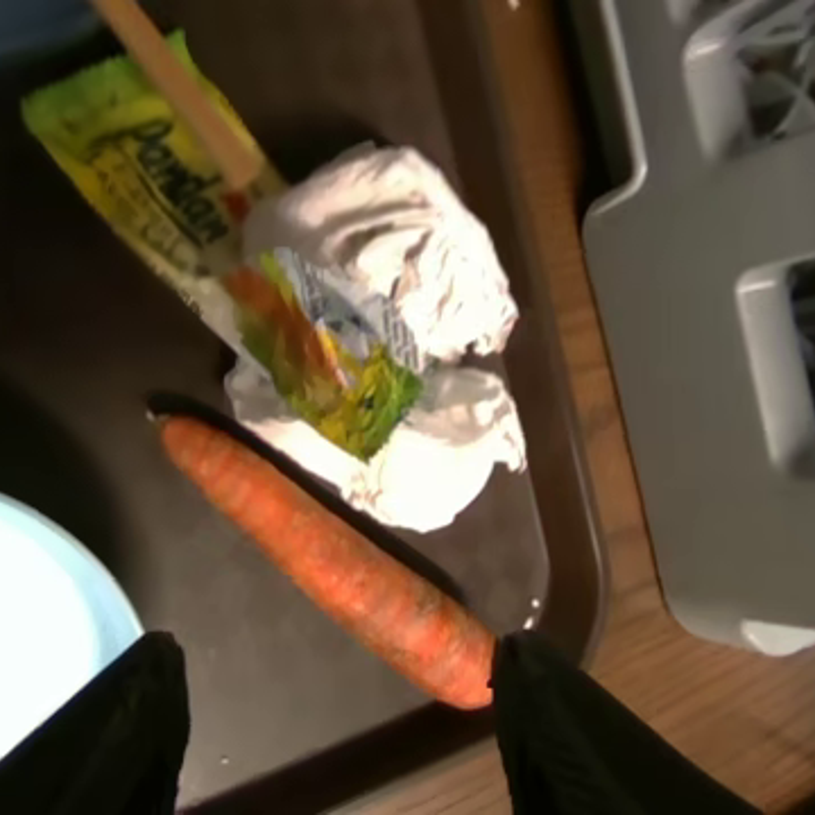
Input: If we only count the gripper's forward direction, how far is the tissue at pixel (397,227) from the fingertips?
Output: 4.9 in
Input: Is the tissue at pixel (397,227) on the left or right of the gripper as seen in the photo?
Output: right
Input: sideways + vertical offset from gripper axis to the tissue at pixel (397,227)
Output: right by 0.7 in, up by 1.2 in
